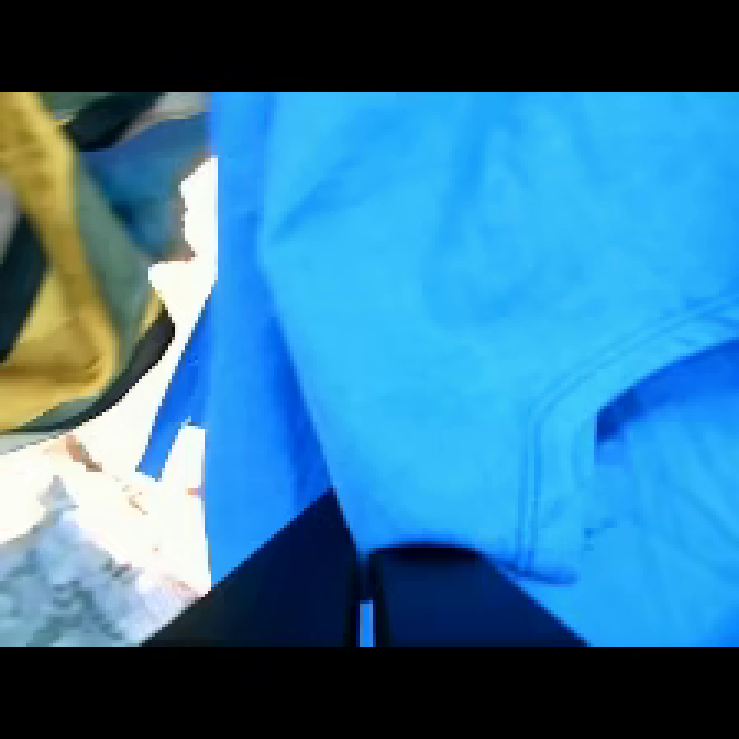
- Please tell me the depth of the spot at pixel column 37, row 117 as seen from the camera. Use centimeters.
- Around 19.6 cm.
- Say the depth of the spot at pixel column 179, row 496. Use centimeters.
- Approximately 22.1 cm.
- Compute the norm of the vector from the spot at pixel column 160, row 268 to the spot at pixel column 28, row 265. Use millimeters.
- Close to 34 mm.
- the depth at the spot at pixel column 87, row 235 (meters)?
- Roughly 0.207 m.
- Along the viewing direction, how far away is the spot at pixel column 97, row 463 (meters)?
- That's 0.222 m.
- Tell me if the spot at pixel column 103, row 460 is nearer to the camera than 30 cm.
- yes
